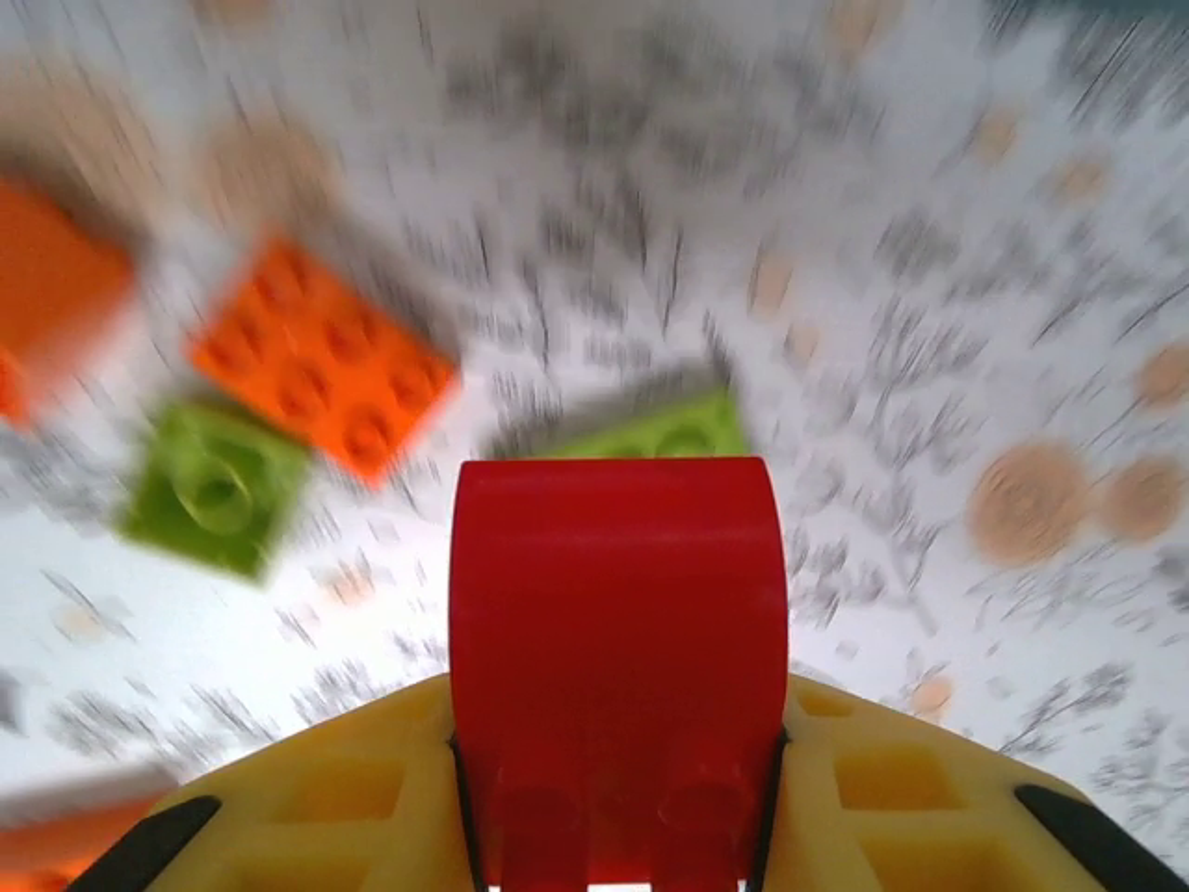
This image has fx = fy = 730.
With pixel x growing to the right, is the x of the red lego @ 621,599 minus the x of the orange brick @ 300,348 negative or positive?
positive
If a tool must reach the orange brick @ 300,348 from the side not facing the red lego @ 621,599, is that right or left, from the camera's view?
left
With view-space z negative in front of the camera, would the red lego @ 621,599 or the orange brick @ 300,348 have a z of smaller magnitude? Answer the orange brick @ 300,348 or the red lego @ 621,599.
the red lego
